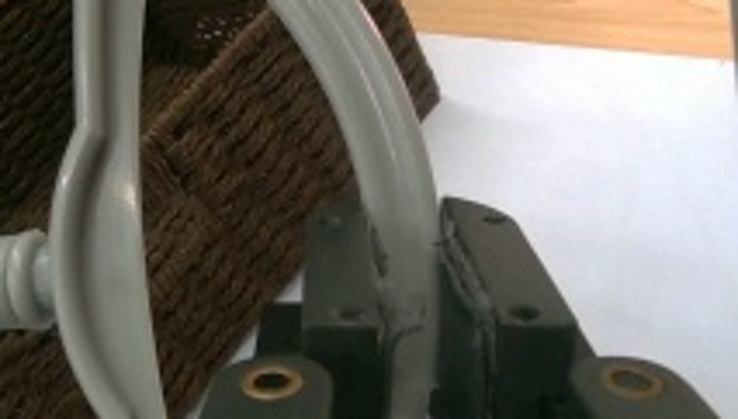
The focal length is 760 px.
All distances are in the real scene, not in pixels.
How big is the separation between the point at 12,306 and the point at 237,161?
8.49 inches

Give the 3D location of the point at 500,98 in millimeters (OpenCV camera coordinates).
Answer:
(69, -58, 400)

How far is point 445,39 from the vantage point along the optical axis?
1.476 feet

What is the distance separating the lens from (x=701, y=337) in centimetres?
27.9

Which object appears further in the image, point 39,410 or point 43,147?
point 43,147

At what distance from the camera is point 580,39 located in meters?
0.432

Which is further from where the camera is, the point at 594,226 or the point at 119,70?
the point at 594,226

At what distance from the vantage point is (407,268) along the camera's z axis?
0.102m

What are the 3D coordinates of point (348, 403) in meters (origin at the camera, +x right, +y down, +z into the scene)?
(-0.002, 0.020, 0.078)

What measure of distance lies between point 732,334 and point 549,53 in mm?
187

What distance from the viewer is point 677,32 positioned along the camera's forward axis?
1.328 ft

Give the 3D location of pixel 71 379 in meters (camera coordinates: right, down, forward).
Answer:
(-0.118, 0.067, 0.291)

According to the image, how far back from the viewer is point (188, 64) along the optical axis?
52.5 cm

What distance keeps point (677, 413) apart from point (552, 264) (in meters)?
0.261

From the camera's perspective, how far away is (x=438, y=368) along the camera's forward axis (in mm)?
96

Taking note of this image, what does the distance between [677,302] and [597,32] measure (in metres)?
0.194

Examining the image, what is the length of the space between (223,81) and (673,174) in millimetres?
195

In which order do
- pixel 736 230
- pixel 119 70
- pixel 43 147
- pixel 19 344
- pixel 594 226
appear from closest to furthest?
1. pixel 119 70
2. pixel 19 344
3. pixel 736 230
4. pixel 594 226
5. pixel 43 147

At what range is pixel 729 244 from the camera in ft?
0.976

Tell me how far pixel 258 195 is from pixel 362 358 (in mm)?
270

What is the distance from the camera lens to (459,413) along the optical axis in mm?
86

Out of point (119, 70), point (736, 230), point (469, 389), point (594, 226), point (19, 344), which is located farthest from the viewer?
point (594, 226)

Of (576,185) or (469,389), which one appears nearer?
(469,389)
